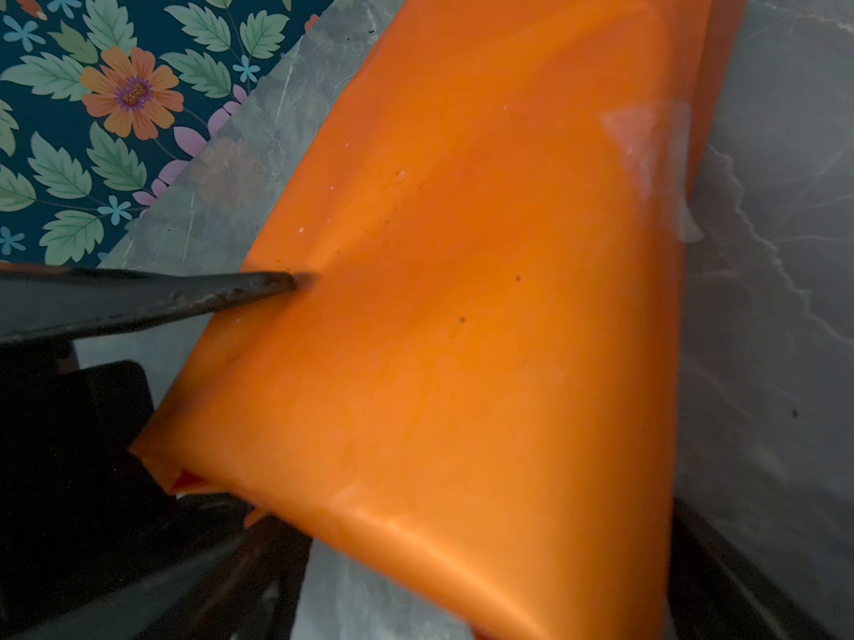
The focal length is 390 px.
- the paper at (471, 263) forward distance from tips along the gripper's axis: 1.6 cm
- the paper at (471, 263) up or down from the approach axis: up
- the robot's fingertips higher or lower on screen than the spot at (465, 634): higher
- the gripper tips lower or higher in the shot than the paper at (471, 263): lower
